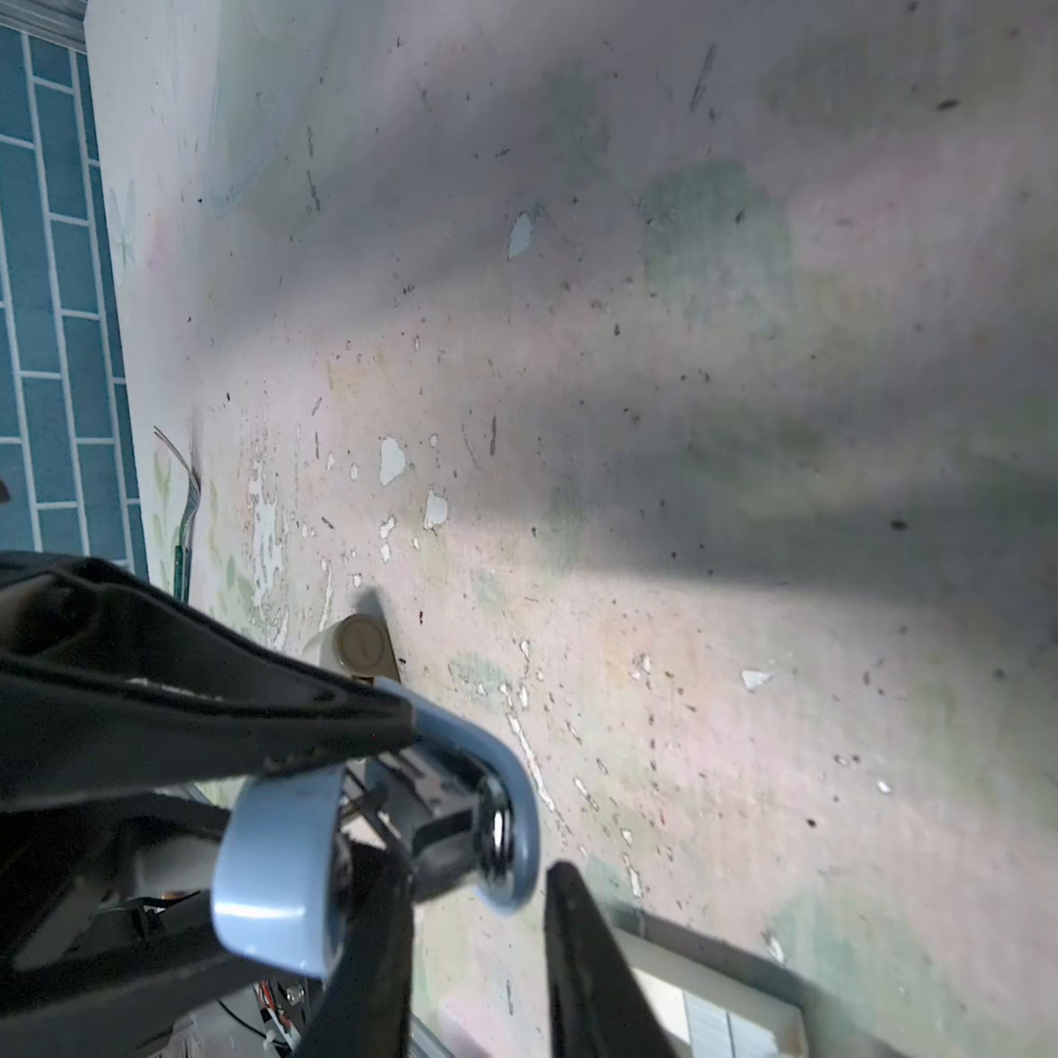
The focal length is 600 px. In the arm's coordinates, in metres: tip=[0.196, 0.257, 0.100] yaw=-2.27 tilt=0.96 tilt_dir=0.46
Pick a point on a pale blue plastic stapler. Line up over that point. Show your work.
Pale blue plastic stapler: at (278, 870)
Where the gripper would land: (462, 895)
Offset right in the image ≈ -0.006 m
Offset up in the image ≈ 0.012 m
Image right, in the arm's axes = (cos(yaw), sin(yaw)) = (cos(-2.27), sin(-2.27)) = (-0.644, -0.765)
Image up, in the arm's axes = (-sin(yaw), cos(yaw)) = (0.765, -0.644)
Move = offset right × image right + offset up × image up = -0.006 × (-0.644, -0.765) + 0.012 × (0.765, -0.644) = (0.013, -0.003) m
Target = tip + move = (0.196, 0.257) + (0.013, -0.003) = (0.209, 0.254) m
Length of the move = √(0.013² + (-0.003)²) = 0.013 m
Lined up to begin with (within 0.02 m)? 0.013 < 0.02, so yes
